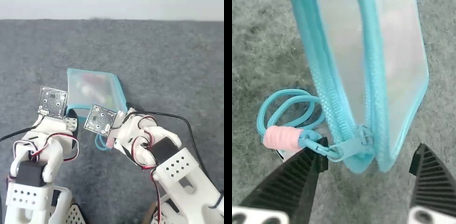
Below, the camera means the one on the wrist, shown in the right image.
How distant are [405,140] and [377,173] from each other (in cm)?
5.5

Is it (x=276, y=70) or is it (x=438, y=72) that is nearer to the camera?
(x=276, y=70)

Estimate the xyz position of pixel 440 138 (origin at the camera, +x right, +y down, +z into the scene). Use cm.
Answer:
(12.8, 3.4, 28.5)

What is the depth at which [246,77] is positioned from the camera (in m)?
0.197

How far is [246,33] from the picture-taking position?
0.661ft

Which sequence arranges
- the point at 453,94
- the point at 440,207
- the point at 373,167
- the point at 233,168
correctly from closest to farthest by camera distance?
the point at 440,207 < the point at 233,168 < the point at 373,167 < the point at 453,94

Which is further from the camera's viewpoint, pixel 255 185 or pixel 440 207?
pixel 255 185

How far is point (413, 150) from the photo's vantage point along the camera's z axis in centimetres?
26.6

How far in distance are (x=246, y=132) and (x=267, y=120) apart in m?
0.021

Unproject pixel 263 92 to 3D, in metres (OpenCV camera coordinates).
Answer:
(-0.078, -0.019, 0.202)

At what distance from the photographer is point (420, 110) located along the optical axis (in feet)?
0.907

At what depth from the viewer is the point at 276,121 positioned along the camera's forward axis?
204 mm

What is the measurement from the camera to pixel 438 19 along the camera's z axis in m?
0.306

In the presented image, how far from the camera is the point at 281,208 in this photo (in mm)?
81

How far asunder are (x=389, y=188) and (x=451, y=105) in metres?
0.147

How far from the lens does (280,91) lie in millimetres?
201

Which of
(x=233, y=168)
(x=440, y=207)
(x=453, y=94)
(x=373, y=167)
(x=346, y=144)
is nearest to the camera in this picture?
(x=440, y=207)

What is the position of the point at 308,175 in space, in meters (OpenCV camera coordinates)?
(-0.017, 0.031, 0.102)

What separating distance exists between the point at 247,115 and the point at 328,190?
11.0 centimetres

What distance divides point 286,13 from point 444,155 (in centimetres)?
25.9

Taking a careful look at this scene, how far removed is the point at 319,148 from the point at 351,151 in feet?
0.060

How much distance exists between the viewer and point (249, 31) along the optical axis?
0.665 ft

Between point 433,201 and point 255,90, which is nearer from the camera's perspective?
point 433,201
